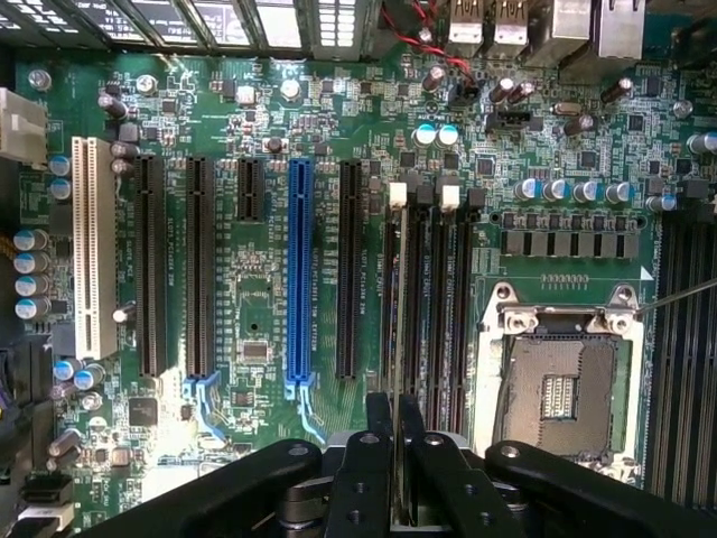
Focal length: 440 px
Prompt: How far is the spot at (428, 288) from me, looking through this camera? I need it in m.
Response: Approximately 0.189 m

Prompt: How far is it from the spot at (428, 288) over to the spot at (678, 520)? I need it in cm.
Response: Approximately 12.2 cm

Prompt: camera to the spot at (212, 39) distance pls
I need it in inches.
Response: Approximately 6.6 in

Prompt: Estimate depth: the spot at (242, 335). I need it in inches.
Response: Approximately 7.4 in

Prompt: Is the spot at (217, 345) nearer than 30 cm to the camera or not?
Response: Yep

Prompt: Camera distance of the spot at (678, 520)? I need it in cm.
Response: Approximately 7.5 cm

